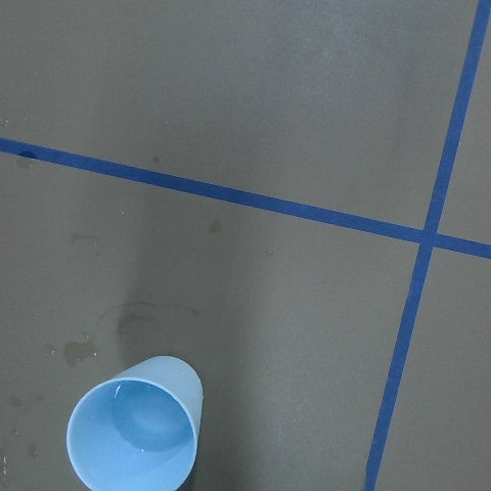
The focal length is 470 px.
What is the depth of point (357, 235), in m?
0.35
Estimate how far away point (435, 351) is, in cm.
35.0
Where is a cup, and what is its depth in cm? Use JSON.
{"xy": [133, 427], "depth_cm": 34.1}
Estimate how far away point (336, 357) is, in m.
0.35
